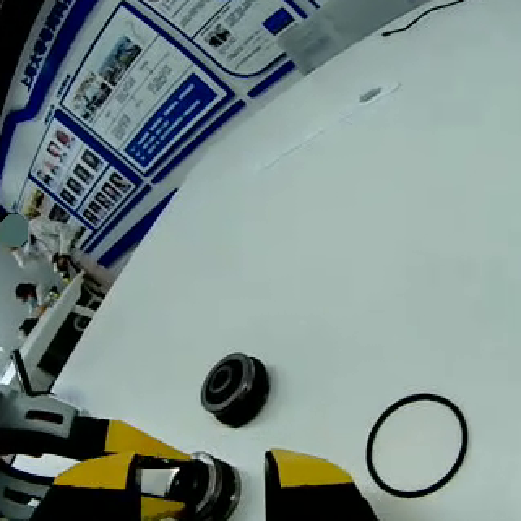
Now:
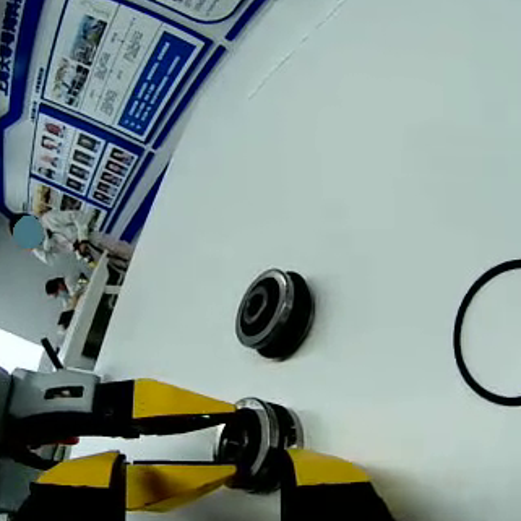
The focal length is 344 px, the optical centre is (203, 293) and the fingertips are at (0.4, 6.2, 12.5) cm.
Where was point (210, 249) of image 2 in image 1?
[187, 313]
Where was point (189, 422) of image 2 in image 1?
[150, 463]
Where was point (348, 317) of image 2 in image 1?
[293, 404]
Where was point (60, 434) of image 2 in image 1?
[38, 452]
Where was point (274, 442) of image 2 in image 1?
[217, 491]
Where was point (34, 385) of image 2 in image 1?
[17, 404]
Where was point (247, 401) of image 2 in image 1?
[200, 455]
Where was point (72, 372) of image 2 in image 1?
[52, 398]
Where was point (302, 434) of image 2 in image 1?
[240, 489]
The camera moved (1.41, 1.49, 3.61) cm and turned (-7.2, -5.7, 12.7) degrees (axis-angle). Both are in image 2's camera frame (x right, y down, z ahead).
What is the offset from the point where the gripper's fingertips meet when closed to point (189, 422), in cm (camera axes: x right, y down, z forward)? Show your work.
In image 1: (150, 463)
Lens distortion: large, but it has little effect on this depth
Corrected for the turn = (150, 463) rotated by (7.2, 5.7, -12.7) degrees = (218, 415)
Shift in x = 218 − 189 = 29 px
Pixels from centre = 218 − 203 = 15 px
Depth = (focal length × move right − pixels from centre × move ahead) ÷ shift = (344 × 1.41 − 15 × 3.61) ÷ 29 = (485.04 − 54.15) ÷ 29 = 430.89 ÷ 29 = 14.9 cm
Right of the camera ≈ -0.6 cm
Down from the camera ≈ 5.9 cm
Offset = (right, down, depth) − fingertips = (-0.6, 5.9, 14.9) − (0.4, 6.2, 12.5) = (-1.0, -0.3, 2.4) cm
Between the fingers? no
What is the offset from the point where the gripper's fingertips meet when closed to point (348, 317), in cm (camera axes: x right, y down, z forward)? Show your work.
In image 1: (293, 404)
Lens distortion: too large to triangulate
Depth ≈ 13.7 cm
Right of the camera ≈ 6.2 cm
Down from the camera ≈ 1.0 cm
Offset = (right, down, depth) − fingertips = (6.2, 1.0, 13.7) − (0.4, 6.2, 12.5) = (5.8, -5.2, 1.2) cm
Between the fingers? no
